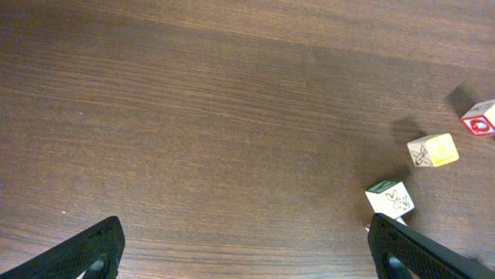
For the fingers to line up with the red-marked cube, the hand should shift 27 cm to the right.
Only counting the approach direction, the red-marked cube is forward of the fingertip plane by 20 cm.
